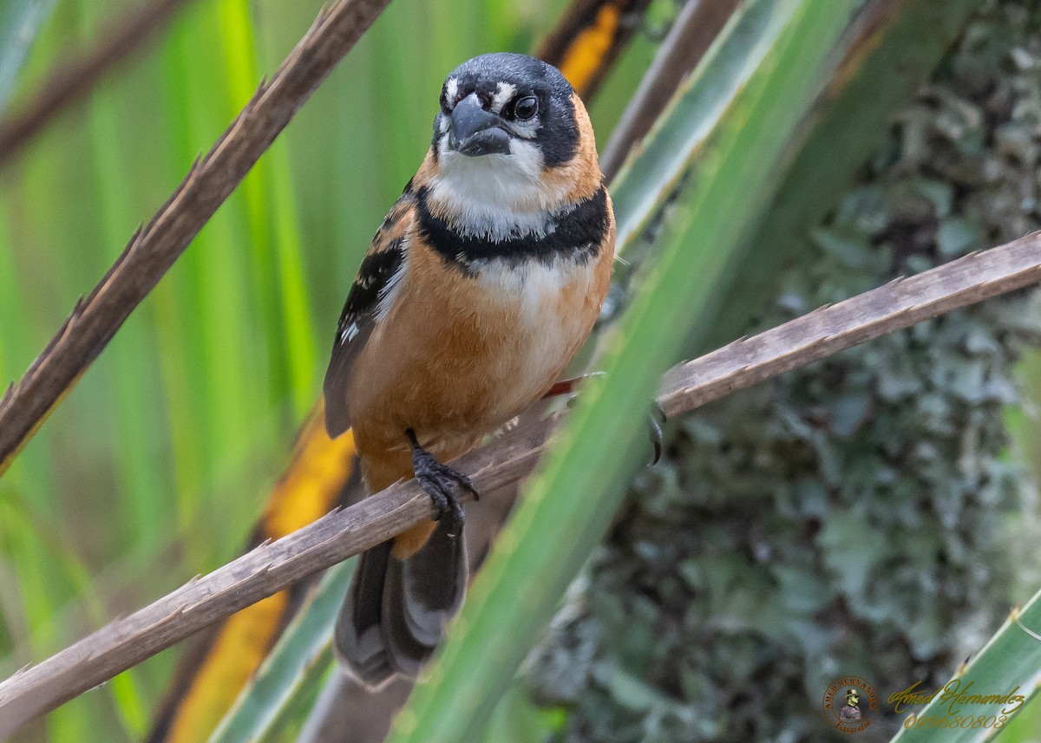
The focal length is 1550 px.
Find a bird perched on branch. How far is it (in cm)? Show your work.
Position in the image: (465, 325)
Endpoints: (366, 684), (538, 65)
Span in pixels = √((538 − 366)² + (684 − 65)²) = 642 px
Real span ≈ 10.4 cm
Depth = focal length × real span / span in pixels = 1550 × 10.4 / 642 = 25.1 cm
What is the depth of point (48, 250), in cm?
27.4
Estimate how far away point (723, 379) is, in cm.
19.8
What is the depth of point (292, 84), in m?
0.17
